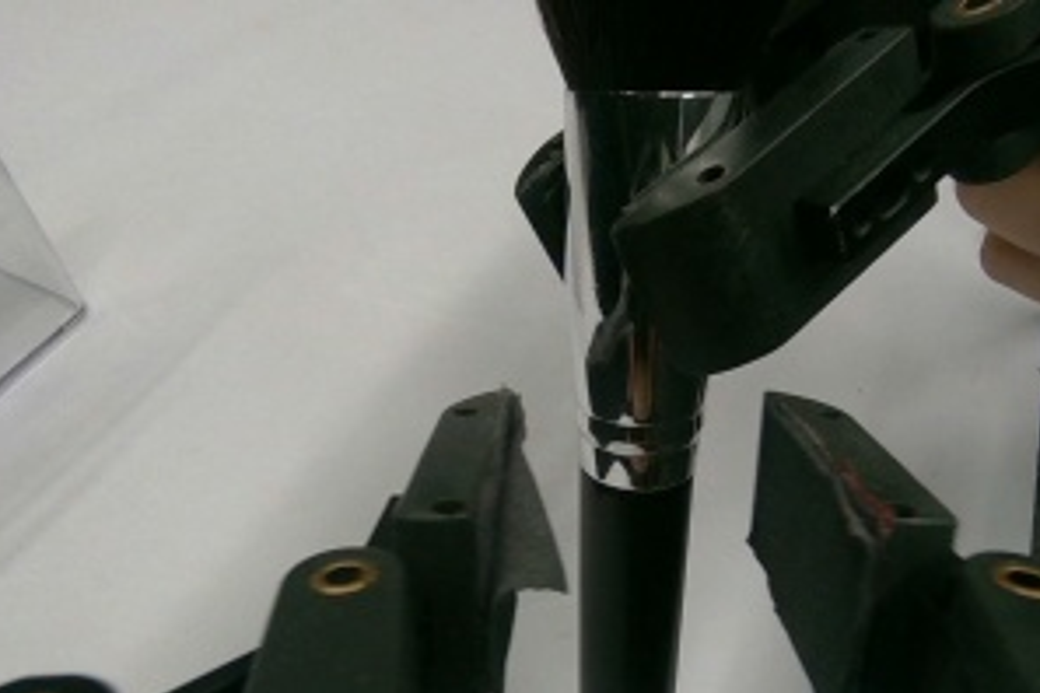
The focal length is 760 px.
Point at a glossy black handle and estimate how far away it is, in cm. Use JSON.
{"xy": [632, 523], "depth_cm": 10.2}
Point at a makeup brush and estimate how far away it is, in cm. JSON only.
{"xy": [660, 57], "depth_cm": 7.5}
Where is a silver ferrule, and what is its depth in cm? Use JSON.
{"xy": [632, 131], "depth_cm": 7.9}
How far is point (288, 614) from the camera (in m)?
0.066
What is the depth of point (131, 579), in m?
0.195
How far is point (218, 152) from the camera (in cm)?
30.2
